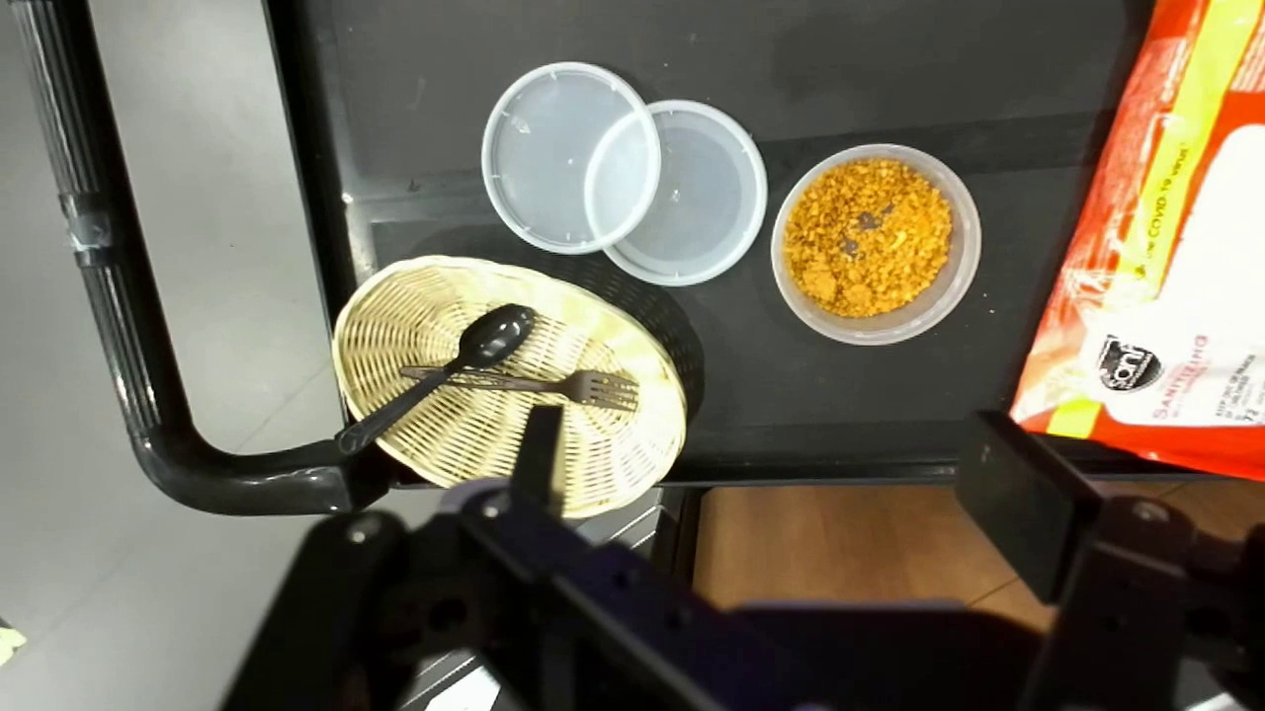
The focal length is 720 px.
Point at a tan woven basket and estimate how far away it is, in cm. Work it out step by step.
Pixel: (633, 435)
Endpoints: (332, 340), (686, 427)
Size in the image = sqrt((686 - 332)^2 + (427 - 340)^2) = 365 px
Physical size: about 24.2 cm
Distance = focal length * physical size / size in the image = 720 * 24.2 / 365 = 47.7 cm
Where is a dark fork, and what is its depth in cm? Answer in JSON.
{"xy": [597, 389], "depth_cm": 51.2}
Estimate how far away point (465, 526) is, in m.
0.108
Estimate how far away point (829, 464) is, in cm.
51.3
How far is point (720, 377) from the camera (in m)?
0.506
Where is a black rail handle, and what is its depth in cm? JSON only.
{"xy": [108, 275], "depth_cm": 42.4}
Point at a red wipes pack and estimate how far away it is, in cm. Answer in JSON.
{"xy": [1166, 327], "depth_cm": 40.2}
